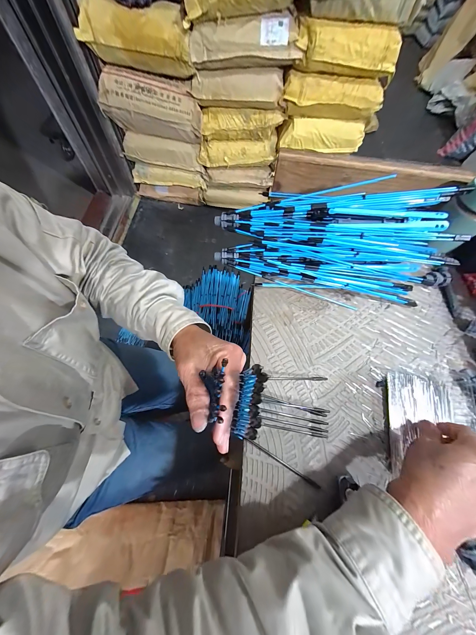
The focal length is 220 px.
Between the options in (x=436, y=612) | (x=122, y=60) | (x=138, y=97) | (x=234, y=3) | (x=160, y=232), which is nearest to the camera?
(x=436, y=612)

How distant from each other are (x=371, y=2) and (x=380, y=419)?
129.4 cm

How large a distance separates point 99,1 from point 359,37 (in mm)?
952

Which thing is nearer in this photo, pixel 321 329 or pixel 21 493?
pixel 21 493

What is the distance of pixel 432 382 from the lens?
0.984 ft

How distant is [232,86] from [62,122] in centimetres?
85.2

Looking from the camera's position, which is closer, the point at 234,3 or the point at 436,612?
the point at 436,612

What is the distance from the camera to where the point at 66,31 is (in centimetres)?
79.6

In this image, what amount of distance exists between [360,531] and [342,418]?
12.2 centimetres

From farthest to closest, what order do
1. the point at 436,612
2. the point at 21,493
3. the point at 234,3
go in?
1. the point at 234,3
2. the point at 436,612
3. the point at 21,493

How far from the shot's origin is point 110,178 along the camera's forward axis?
1.278m

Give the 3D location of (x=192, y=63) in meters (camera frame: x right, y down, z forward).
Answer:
(-0.180, -1.002, 0.867)

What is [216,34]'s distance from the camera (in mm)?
792

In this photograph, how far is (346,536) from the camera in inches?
6.69

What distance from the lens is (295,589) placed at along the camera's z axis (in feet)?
0.463

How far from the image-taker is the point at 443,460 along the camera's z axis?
19.0 centimetres

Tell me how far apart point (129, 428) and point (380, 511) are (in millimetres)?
449

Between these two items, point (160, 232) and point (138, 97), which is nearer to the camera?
point (138, 97)

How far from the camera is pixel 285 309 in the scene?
0.336 meters

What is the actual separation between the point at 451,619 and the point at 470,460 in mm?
172

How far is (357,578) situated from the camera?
15.2 cm

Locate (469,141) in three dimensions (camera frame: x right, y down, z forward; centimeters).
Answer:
(162.4, -123.6, 154.1)

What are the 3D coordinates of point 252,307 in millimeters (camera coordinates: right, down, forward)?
(23, -15, 336)
